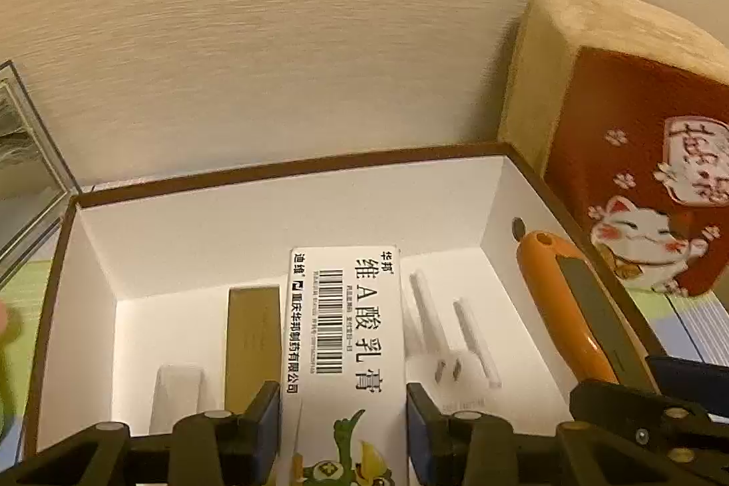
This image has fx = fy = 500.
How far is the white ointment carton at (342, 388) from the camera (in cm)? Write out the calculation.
Actual size: about 3.5 cm
Edges: (286, 390), (405, 387)
Size in the image = sqrt((405 - 286)^2 + (390 - 387)^2) = 119 px
Distance = focal length * actual size / size in the image = 500 * 3.5 / 119 = 14.7 cm
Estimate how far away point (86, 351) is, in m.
0.300
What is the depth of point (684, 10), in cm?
47.0
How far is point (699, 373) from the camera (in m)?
0.145
